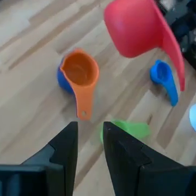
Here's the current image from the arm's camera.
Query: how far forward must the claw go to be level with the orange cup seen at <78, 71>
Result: 12.1in
